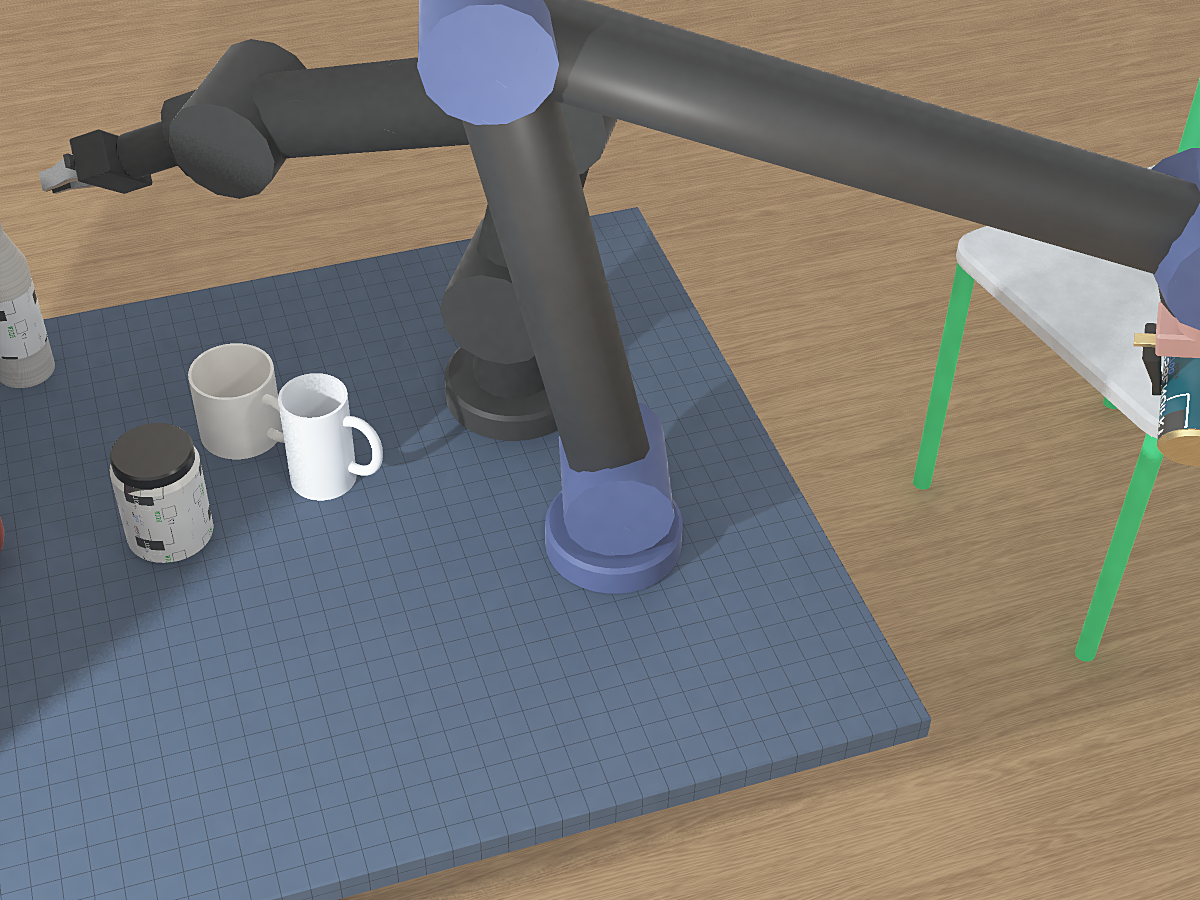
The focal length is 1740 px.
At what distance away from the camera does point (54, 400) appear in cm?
181.4

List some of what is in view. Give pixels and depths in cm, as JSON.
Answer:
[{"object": "jar", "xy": [160, 492], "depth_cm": 158.7}]

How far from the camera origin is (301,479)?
1703 mm

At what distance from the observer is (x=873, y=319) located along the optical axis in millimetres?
2953

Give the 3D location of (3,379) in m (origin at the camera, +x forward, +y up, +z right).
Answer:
(1.824, 0.074, -0.624)

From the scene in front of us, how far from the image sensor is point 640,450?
1563 millimetres

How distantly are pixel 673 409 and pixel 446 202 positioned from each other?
4.770ft

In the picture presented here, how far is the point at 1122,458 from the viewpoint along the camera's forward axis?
2.723 metres

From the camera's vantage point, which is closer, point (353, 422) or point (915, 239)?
point (353, 422)

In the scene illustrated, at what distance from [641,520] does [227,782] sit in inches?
16.84

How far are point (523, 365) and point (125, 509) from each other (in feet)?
1.348

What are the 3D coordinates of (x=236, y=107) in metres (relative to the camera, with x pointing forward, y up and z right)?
(1.657, 0.325, -0.345)

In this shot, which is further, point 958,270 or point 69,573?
point 958,270

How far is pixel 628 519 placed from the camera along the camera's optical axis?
62.15 inches

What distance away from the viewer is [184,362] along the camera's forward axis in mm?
1859

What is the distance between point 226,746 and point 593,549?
0.370 m

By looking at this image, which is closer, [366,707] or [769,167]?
[366,707]

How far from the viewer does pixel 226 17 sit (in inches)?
142.08
